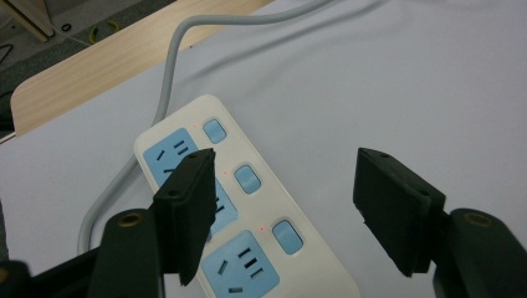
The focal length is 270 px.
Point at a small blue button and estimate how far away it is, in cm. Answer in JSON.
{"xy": [247, 179], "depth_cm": 17.0}
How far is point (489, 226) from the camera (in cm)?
6.3
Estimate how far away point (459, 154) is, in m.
0.186
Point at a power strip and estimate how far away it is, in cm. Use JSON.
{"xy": [270, 258], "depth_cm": 14.9}
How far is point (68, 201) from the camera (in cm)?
21.4
